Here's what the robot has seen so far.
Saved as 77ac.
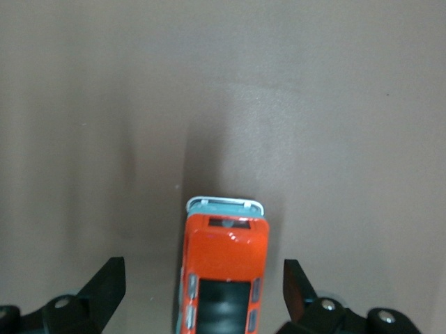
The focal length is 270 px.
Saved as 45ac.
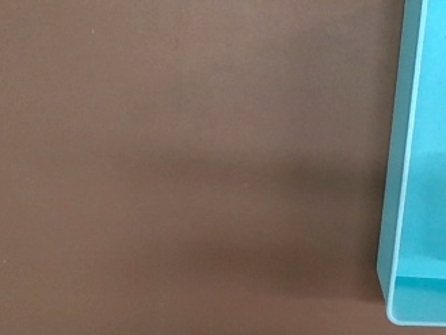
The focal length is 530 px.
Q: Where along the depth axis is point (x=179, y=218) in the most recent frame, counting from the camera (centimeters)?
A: 56.7 cm
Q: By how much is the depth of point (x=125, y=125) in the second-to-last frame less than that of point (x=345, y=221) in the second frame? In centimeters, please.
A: 37.4 cm
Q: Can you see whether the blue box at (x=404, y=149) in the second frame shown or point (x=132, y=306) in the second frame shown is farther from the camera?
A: point (x=132, y=306) in the second frame shown
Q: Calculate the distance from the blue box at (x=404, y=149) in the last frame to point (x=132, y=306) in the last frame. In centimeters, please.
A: 34.2 cm
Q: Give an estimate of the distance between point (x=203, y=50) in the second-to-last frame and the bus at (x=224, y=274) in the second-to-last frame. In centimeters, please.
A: 13.8 cm
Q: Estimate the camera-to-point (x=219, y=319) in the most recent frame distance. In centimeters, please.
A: 58.2 cm
